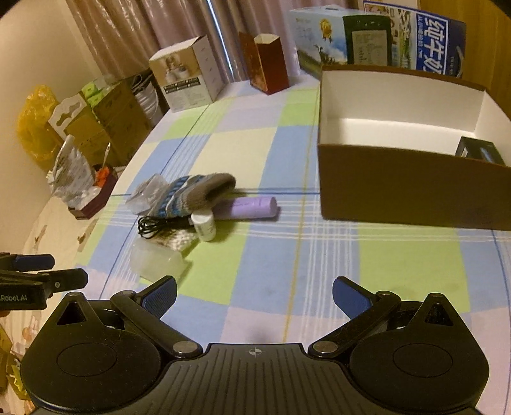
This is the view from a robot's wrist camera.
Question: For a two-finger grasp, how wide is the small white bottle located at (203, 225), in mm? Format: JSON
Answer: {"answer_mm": 27}

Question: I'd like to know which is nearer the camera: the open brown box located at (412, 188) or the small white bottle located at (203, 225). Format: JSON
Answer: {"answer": "open brown box"}

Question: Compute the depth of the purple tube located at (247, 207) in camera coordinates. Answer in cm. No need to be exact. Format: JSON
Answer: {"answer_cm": 32}

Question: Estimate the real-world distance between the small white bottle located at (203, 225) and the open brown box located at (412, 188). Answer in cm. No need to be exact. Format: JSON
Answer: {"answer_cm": 25}

